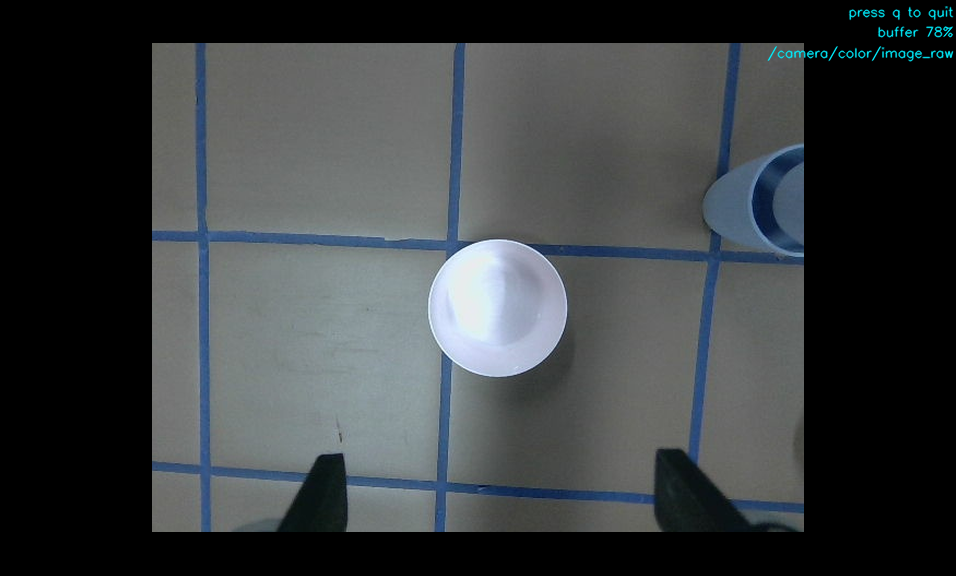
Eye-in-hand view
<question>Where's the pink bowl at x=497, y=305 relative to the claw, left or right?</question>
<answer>right</answer>
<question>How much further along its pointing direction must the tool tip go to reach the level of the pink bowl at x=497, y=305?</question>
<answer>31.2cm from the fingertips.</answer>
